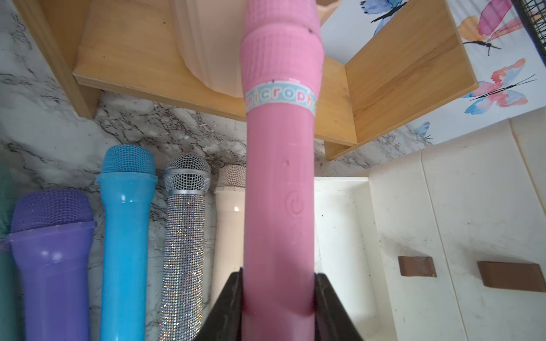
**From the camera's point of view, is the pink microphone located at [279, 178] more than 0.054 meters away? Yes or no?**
Yes

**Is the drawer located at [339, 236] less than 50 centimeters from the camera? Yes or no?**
Yes

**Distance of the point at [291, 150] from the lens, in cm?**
7.8 centimeters from the camera.

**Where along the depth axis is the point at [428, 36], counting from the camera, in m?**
I'd estimate 0.231 meters.

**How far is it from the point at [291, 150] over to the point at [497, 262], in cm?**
I get 23.9 centimeters.

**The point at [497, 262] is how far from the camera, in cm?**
Maybe 17.7 centimeters.

